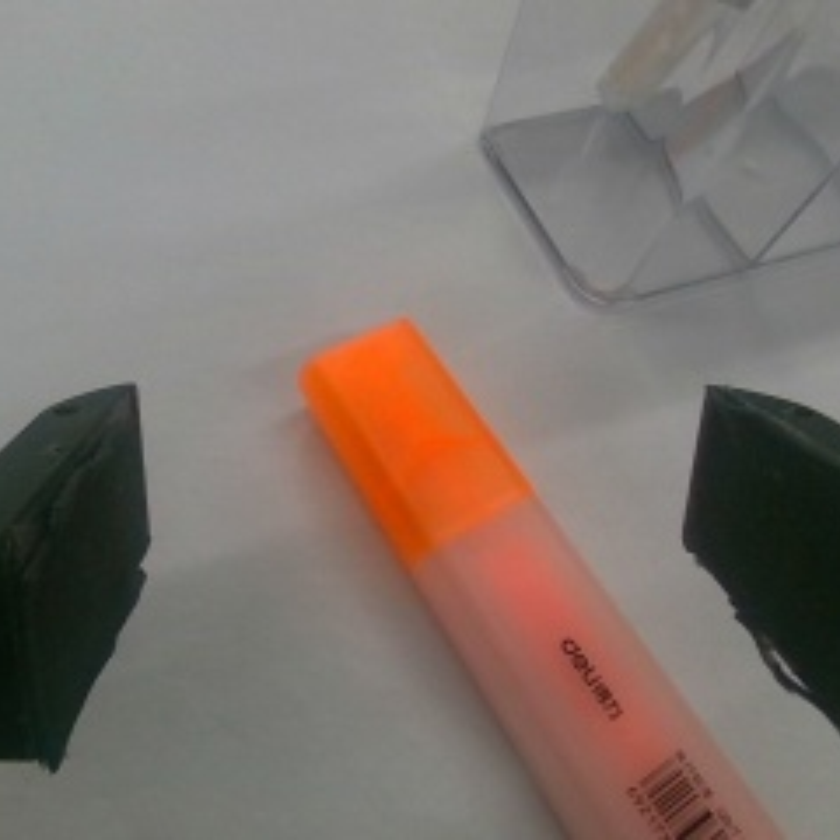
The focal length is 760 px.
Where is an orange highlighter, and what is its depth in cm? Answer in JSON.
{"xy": [491, 561], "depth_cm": 11.7}
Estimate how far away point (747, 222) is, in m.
0.152
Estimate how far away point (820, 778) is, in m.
0.119
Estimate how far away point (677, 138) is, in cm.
12.6
